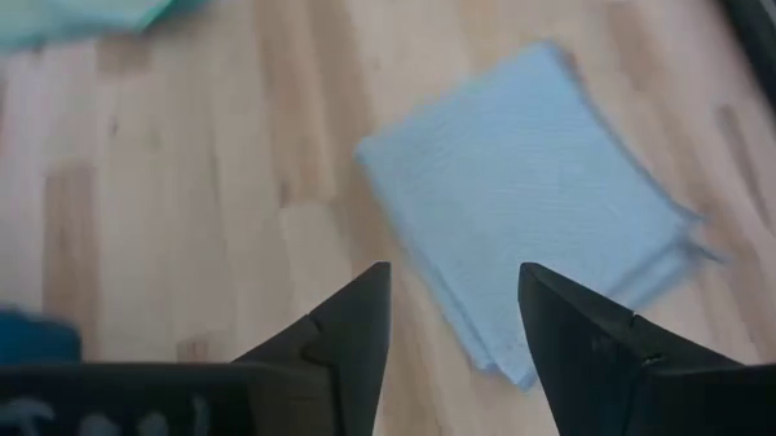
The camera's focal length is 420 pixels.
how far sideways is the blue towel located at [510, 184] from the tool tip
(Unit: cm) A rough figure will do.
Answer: 6 cm right, roughly.
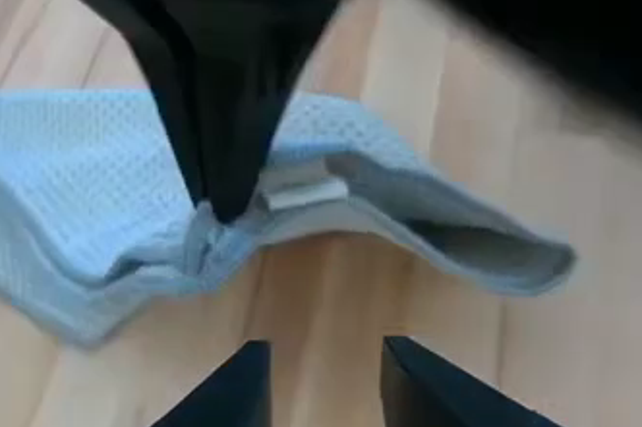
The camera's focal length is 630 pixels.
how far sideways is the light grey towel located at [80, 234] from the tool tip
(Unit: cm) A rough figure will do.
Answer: 12 cm left, roughly.
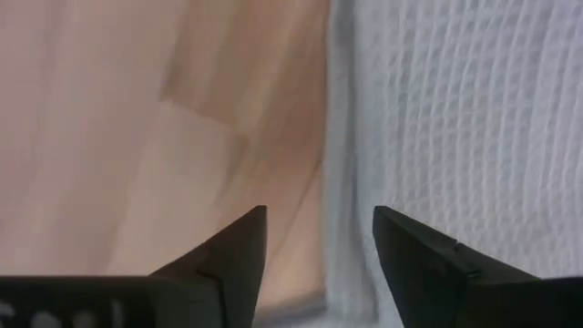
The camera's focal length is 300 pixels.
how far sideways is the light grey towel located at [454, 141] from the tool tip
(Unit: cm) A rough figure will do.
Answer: 7 cm right, roughly.
